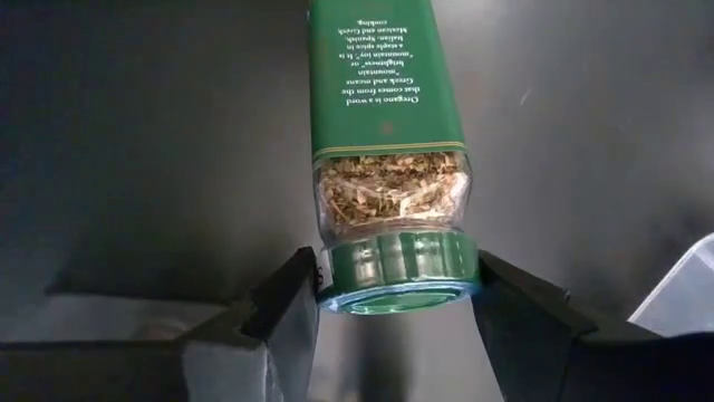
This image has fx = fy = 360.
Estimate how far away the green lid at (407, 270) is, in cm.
8.8
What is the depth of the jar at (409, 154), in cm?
9.4
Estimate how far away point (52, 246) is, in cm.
22.5
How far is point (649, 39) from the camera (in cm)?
15.9
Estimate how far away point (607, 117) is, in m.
0.181
